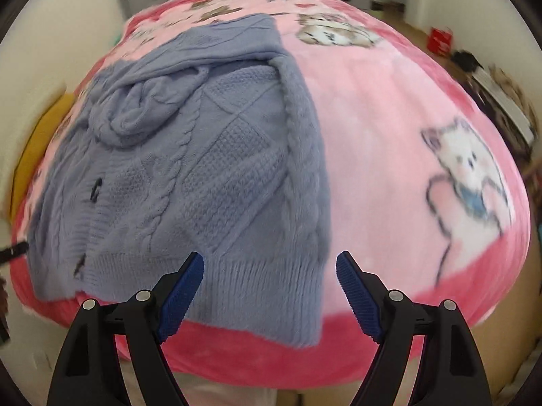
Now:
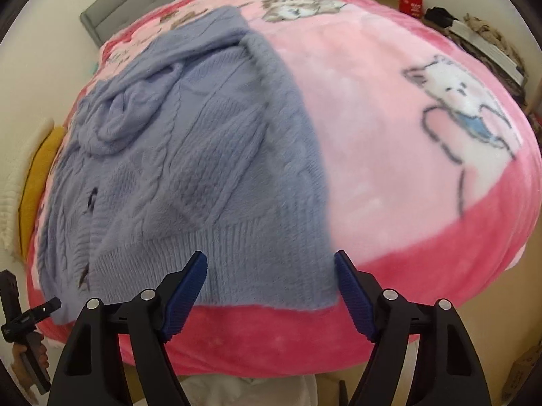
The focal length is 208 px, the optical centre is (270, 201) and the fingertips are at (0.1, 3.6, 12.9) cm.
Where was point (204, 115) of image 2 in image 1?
[225, 136]
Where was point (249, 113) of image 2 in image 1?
[272, 155]
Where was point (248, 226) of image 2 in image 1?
[254, 266]
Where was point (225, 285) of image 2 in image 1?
[224, 311]
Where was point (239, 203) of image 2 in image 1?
[248, 242]
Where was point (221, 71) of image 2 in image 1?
[247, 89]
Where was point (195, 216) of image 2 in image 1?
[205, 246]
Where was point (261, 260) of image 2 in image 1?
[261, 300]
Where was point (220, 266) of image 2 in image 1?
[222, 295]
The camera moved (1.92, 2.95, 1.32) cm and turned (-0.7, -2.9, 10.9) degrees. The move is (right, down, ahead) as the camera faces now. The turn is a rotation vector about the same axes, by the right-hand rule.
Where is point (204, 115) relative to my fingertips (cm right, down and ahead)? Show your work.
Match in image 1: (225, 136)
Lens distortion: too large to triangulate
Depth ≈ 19.3 cm
Right of the camera ≈ -6.7 cm
Down from the camera ≈ -8.9 cm
From the fingertips = (right, down, depth) − fingertips = (-6.7, -8.9, 19.3) − (0.1, 3.6, 12.9) = (-6.8, -12.5, 6.4) cm
Would the fingertips close on that exact spot? no
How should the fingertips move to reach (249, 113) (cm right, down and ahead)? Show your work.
Match in image 1: (272, 155)
Lens distortion: too large to triangulate
Depth ≈ 16.7 cm
Right of the camera ≈ -1.8 cm
Down from the camera ≈ -7.6 cm
From the fingertips = (right, down, depth) − fingertips = (-1.8, -7.6, 16.7) − (0.1, 3.6, 12.9) = (-1.9, -11.2, 3.8) cm
Would the fingertips close on that exact spot? no
